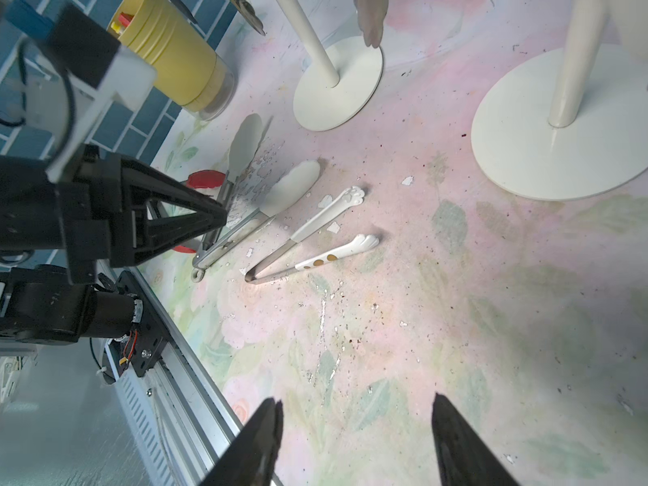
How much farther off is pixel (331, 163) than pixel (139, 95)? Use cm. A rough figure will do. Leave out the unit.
16
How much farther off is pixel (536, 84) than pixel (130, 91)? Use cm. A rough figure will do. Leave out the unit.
5
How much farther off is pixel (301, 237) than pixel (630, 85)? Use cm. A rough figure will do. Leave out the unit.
14
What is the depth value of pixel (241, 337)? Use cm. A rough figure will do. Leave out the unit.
35
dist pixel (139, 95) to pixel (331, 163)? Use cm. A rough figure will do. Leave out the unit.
21
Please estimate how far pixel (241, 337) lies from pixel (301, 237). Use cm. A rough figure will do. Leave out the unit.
14
